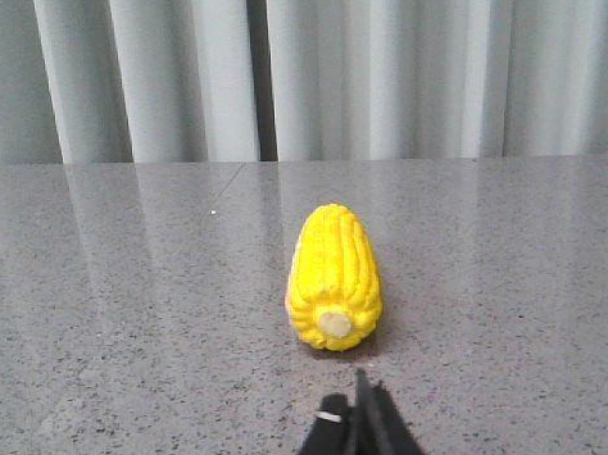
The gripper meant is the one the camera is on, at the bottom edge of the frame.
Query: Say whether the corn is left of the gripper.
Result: Yes.
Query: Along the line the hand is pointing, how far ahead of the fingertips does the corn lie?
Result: The remaining forward travel before the fingers are even with the corn is 19 centimetres.
